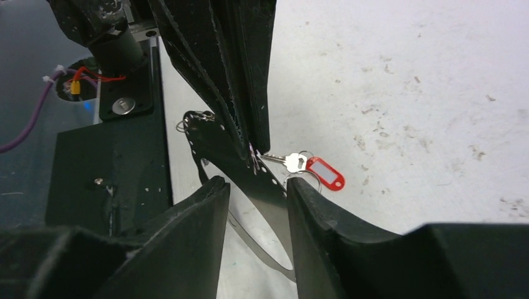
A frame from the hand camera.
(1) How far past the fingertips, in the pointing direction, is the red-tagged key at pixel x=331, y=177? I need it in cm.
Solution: 8.8 cm
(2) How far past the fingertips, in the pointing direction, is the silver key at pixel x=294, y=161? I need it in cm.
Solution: 10.9 cm
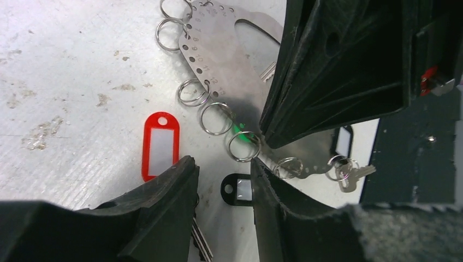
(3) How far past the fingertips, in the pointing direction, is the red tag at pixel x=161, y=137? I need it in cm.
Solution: 1.2 cm
